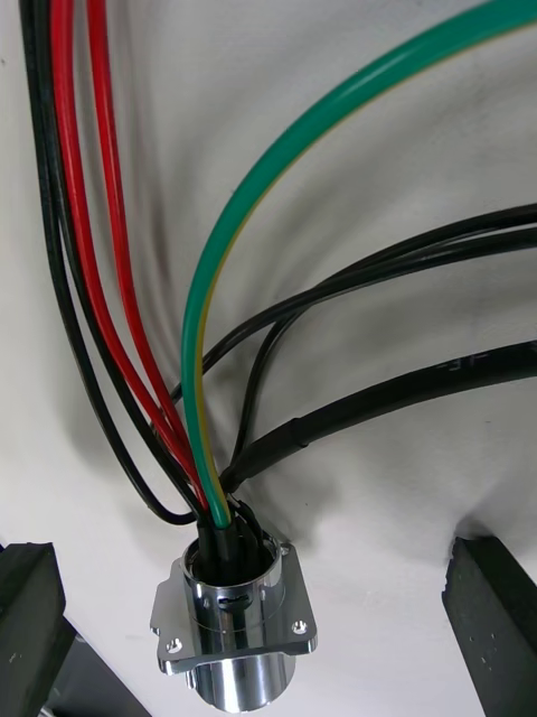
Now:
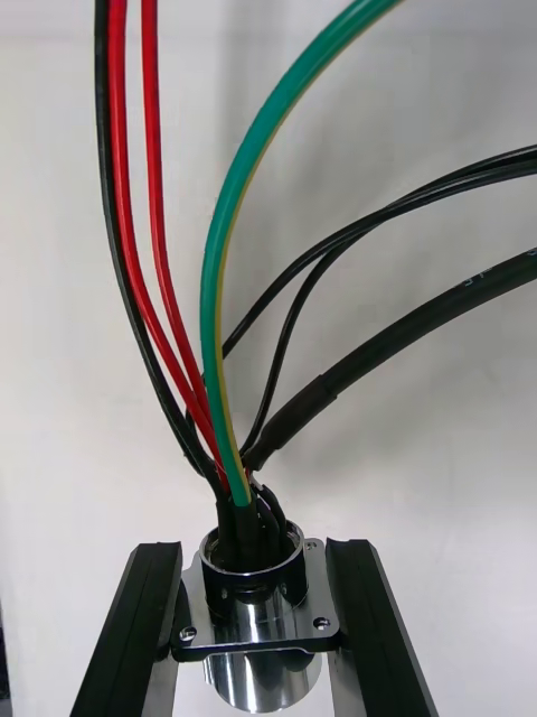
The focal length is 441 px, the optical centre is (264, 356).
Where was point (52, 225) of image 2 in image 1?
out of view
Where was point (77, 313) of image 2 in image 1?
out of view
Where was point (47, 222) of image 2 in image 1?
out of view
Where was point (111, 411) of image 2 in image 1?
out of view
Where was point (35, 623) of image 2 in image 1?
out of view
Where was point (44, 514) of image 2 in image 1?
out of view
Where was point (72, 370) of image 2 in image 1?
out of view
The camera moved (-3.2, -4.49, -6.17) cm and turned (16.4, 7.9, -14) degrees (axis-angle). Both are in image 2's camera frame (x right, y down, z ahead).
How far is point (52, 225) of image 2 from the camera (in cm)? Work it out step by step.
Match in image 1: out of view, so can't triangulate
Depth by eye ≈ 12.3 cm
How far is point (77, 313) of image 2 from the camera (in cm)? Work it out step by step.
Match in image 1: out of view, so can't triangulate
Depth by eye ≈ 12.9 cm
